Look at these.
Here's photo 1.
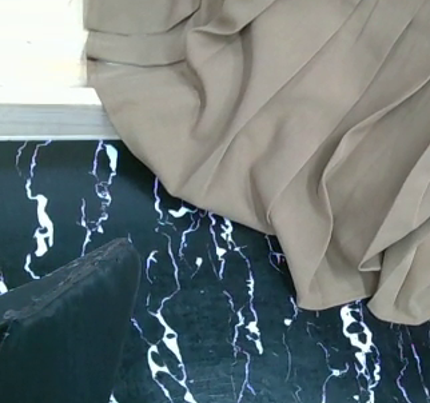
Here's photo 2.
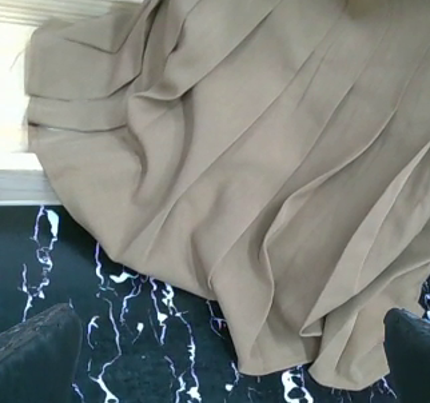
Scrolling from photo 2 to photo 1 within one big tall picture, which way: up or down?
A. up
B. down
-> B
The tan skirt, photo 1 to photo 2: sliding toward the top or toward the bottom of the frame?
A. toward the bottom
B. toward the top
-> A
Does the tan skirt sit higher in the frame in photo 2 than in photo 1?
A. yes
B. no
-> B
